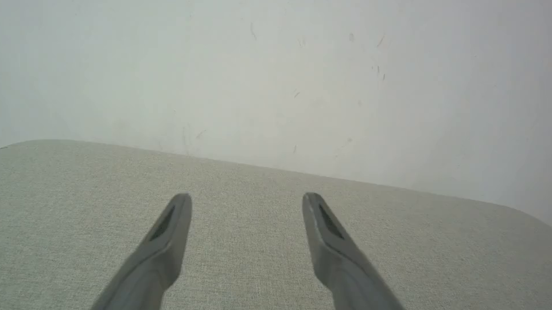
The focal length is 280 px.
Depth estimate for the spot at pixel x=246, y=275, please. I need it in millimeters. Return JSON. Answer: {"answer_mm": 265}
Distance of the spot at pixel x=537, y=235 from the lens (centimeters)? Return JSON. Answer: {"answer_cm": 51.9}
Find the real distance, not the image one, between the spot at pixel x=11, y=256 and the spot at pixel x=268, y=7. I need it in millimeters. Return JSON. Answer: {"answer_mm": 552}
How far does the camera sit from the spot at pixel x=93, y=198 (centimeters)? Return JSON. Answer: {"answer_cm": 32.4}
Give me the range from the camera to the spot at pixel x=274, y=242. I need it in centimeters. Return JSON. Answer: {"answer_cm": 31.5}
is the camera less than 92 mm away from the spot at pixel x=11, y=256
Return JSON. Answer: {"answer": false}
